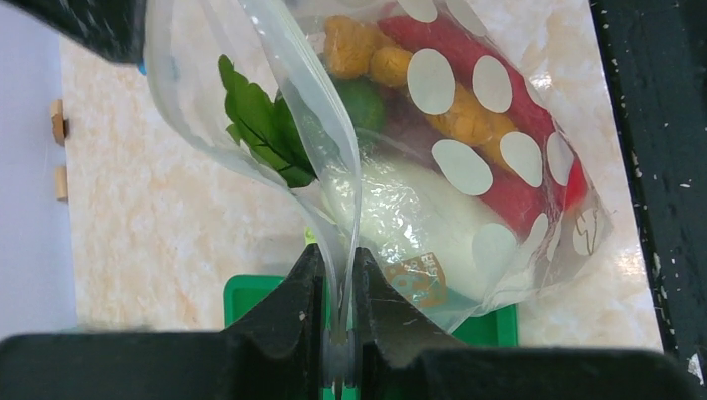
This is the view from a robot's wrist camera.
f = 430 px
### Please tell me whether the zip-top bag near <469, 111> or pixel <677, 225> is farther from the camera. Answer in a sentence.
That would be pixel <677, 225>.

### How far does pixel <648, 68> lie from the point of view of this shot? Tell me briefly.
Roughly 283mm.

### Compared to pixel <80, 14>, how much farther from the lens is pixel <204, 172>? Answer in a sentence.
That's about 348mm.

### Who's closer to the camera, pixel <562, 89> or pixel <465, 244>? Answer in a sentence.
It's pixel <465, 244>.

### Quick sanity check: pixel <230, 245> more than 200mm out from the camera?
yes

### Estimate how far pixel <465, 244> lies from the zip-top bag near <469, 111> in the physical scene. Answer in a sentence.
They're about 63mm apart.

